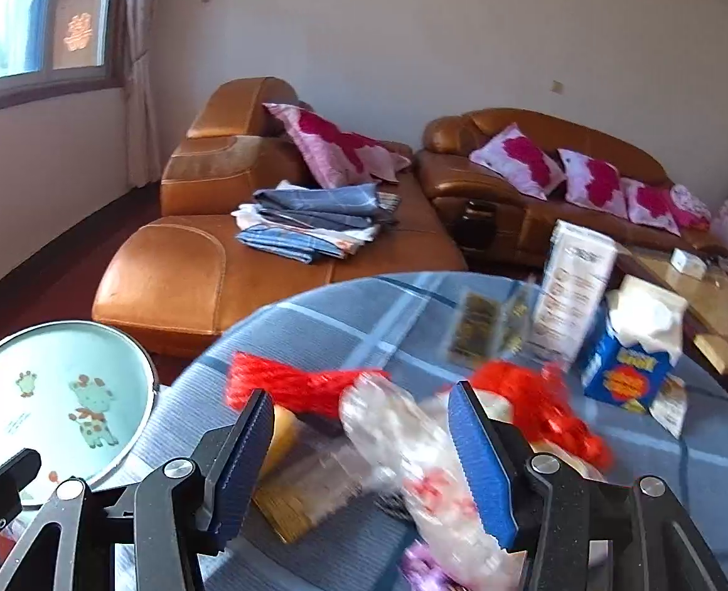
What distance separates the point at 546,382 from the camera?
0.259m

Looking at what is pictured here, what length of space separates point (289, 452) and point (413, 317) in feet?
0.634

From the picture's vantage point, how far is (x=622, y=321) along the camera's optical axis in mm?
270

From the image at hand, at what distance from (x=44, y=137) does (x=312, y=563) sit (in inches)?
84.12

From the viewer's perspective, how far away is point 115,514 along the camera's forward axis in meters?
0.059

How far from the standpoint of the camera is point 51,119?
1.315 m

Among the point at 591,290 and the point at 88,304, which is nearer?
the point at 591,290

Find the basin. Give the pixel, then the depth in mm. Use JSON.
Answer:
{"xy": [48, 399], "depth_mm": 313}

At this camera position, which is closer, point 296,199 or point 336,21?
point 296,199

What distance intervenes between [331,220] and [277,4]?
203.1cm

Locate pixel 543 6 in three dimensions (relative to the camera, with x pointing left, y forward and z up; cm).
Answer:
(-129.0, 196.0, 205.1)

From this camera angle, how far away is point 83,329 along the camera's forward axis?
1.030 ft

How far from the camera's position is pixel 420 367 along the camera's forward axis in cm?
31.7

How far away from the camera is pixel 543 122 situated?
7.184 ft

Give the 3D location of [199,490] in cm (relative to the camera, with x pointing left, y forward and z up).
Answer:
(3.4, 6.8, -4.1)

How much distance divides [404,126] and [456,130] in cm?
41.5

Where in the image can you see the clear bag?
(425,462)

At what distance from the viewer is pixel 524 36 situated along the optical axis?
2091 mm

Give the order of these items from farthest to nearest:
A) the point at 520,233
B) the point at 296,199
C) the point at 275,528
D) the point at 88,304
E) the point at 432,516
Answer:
the point at 520,233 > the point at 88,304 > the point at 296,199 > the point at 275,528 > the point at 432,516
